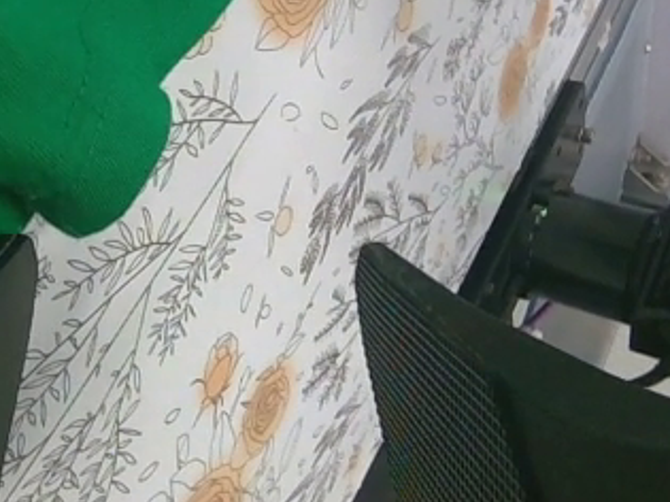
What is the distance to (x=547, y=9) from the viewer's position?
1.439 feet

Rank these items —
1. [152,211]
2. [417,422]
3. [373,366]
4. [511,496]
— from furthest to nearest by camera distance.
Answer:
[152,211] → [373,366] → [417,422] → [511,496]

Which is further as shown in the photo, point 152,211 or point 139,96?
point 152,211

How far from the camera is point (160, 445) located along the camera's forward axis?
224 millimetres

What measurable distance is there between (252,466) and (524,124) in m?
0.256

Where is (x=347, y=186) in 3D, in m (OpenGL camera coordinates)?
(0.004, 0.022, -0.284)

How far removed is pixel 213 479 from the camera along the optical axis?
0.258m

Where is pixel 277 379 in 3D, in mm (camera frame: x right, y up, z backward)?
(-19, -41, -277)

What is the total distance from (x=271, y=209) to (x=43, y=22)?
0.124m

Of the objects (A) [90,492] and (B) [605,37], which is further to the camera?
(B) [605,37]

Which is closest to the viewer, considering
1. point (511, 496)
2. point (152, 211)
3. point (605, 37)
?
point (511, 496)

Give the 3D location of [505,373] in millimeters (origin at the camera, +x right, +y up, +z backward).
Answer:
(17, -12, -92)

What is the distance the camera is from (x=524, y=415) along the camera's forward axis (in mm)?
80

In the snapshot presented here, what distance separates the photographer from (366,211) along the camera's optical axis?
30.3 cm

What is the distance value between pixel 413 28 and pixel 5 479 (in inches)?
7.95

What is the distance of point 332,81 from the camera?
0.254 meters

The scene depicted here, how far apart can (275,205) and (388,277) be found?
12.2 centimetres

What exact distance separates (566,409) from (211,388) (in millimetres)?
171

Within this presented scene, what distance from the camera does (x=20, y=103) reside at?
0.118 m

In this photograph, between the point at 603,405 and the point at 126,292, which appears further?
the point at 126,292

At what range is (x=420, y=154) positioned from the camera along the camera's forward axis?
13.13 inches

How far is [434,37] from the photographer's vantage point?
1.032 ft

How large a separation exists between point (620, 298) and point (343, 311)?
8.09 inches
